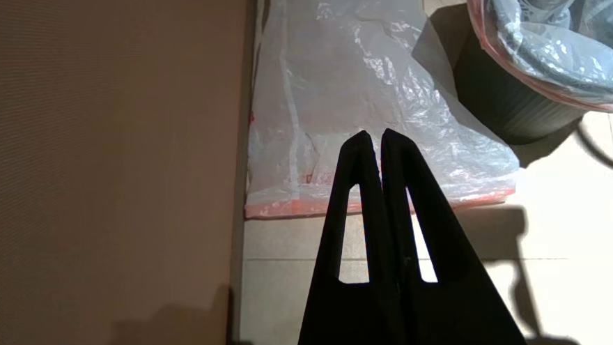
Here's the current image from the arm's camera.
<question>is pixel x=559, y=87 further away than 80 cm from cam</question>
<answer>no</answer>
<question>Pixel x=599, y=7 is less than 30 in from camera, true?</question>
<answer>yes</answer>
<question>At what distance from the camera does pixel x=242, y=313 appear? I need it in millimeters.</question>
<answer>approximately 688 mm</answer>
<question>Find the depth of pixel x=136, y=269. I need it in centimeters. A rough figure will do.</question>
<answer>approximately 35 cm</answer>
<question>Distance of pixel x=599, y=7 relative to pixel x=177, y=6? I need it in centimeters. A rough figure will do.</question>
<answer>approximately 51 cm</answer>
